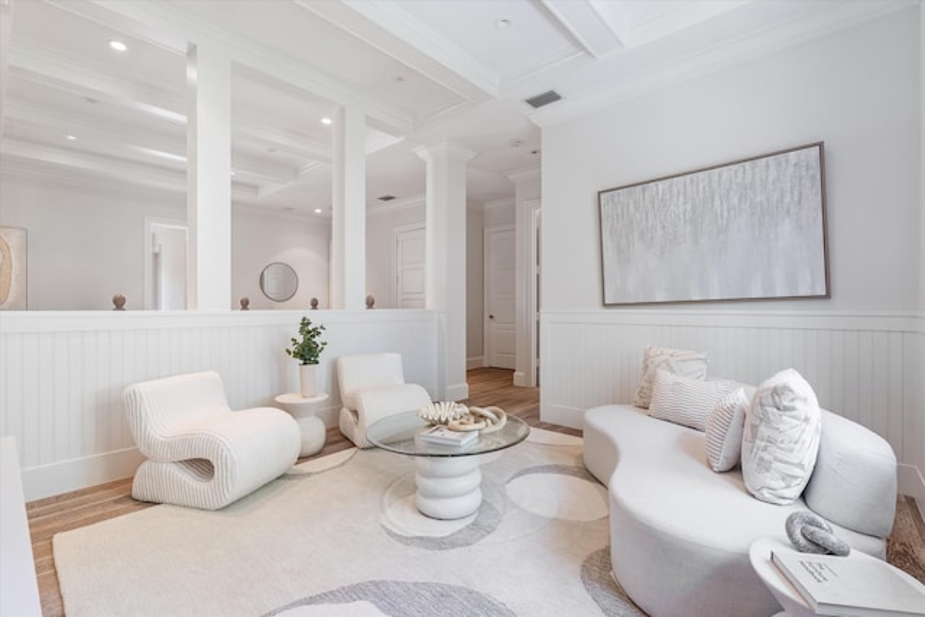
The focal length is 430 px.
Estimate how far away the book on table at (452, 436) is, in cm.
210.1
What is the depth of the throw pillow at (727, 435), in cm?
180.9
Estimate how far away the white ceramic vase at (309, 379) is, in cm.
318.0
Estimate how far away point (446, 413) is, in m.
2.28
